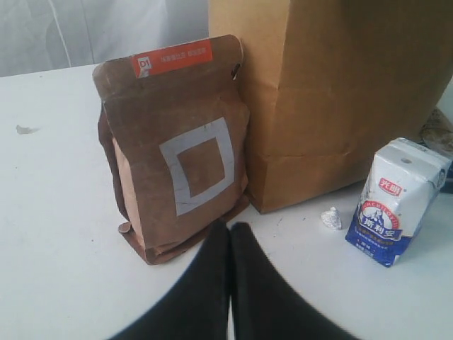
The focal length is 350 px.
> What's the minimum gripper opening that fits around the foil ball seen at 330,218 (cm)?
approximately 1.6 centimetres
> With the gripper opened to 4.8 centimetres, will the pouch seen at 178,141 fit between the fingers? Reply YES or NO.
NO
> What is the real-world size of the carton seen at 400,202 at its longest (cm)?
approximately 10.1 centimetres
> Please tell me the depth of the pouch seen at 178,141 as seen from the camera. (Unit: cm)
approximately 25.2 centimetres
> Of the carton seen at 400,202 and the foil ball seen at 330,218, which has the smaller depth?
the carton
